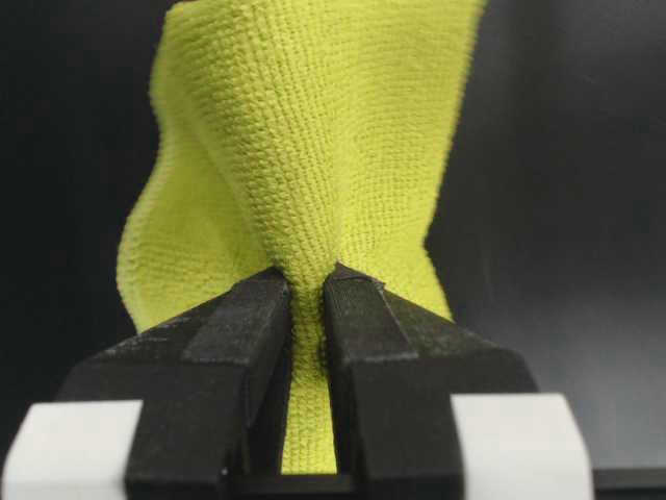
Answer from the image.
Give the depth of pixel (623, 90) relative to the camera. Give it in centimeters. -> 26.2 cm
How much is the distance from pixel (611, 430) to pixel (483, 80)? Give it in centimeters. -> 15.5 cm
Using depth, how far is pixel (126, 47) from pixel (32, 353)? Give it in centimeters. -> 12.8 cm
Find the depth of pixel (32, 353). Give it in centimeters. -> 26.8 cm
Does pixel (126, 47) fall at a range of less than 40 cm from the camera? -> yes
How far is pixel (514, 101) from where the picture was taken? Give it in centimeters. -> 26.7 cm
Pixel (514, 101) from pixel (623, 90), distance? Give it in centimeters. -> 4.3 cm
Estimate the distance between the camera and pixel (630, 283). Give it in centimeters. -> 27.2 cm
